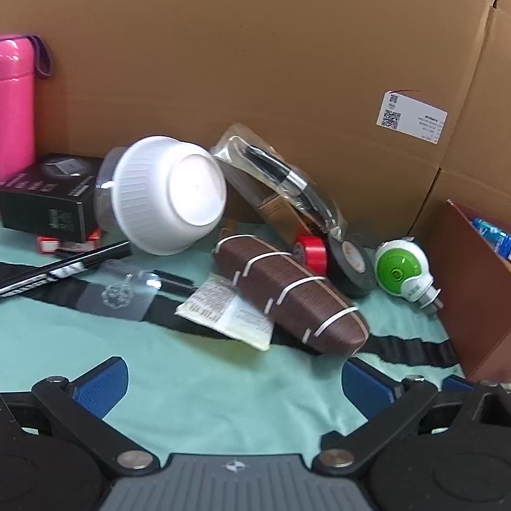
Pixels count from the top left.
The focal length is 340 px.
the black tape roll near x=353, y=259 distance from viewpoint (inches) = 12.7
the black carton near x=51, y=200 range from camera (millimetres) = 253
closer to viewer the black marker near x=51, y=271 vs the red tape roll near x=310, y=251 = black marker
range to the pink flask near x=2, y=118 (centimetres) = 24.5
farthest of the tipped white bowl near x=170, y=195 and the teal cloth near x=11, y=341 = tipped white bowl
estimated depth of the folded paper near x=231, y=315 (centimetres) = 26.0
